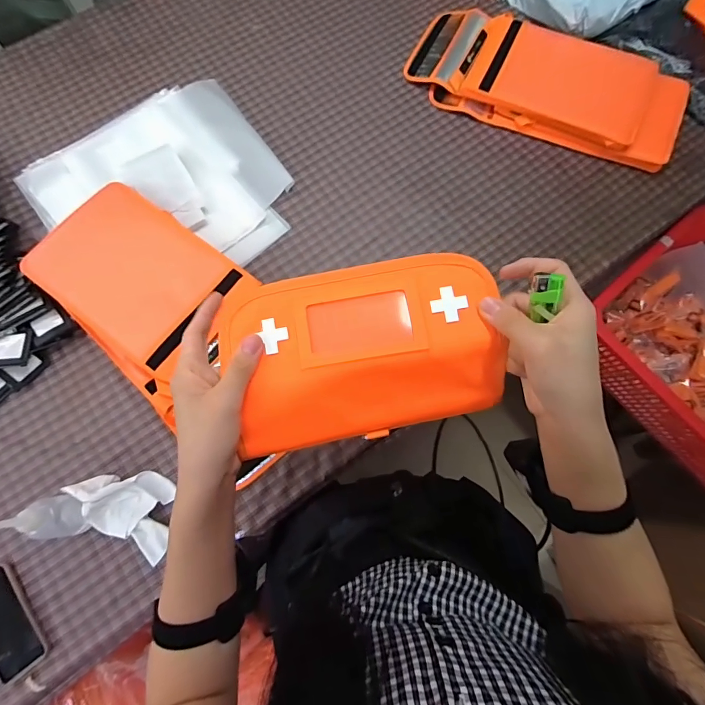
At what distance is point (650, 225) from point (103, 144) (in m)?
1.10

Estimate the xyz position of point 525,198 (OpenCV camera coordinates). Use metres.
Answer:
(0.354, -0.315, 0.811)

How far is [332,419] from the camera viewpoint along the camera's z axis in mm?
336

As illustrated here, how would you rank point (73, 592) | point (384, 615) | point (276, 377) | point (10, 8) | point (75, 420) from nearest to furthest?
point (276, 377)
point (384, 615)
point (73, 592)
point (75, 420)
point (10, 8)

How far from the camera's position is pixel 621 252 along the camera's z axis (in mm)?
779

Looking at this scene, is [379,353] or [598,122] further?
[598,122]

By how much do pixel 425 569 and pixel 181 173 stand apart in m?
0.81

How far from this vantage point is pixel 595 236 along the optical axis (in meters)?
0.78

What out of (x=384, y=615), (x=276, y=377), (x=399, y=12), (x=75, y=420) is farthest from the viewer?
(x=399, y=12)

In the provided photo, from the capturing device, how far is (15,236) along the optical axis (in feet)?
2.57

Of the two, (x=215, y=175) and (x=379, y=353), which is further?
(x=215, y=175)

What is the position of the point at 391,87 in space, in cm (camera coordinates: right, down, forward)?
(8.8, -59.4, 89.1)

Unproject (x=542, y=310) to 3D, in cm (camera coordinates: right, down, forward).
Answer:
(14.7, -3.2, 30.7)

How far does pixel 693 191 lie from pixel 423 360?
2.897 ft

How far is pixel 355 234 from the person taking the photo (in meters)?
0.79

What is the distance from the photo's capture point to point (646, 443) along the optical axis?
1.20 metres

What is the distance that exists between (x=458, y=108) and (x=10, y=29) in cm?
181.0

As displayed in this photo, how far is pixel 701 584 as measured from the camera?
3.688 feet

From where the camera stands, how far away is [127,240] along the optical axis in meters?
0.71

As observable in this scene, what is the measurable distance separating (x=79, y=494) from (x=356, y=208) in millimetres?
698

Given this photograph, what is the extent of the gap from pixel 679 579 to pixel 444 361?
1399 millimetres

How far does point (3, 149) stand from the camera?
2.756 feet
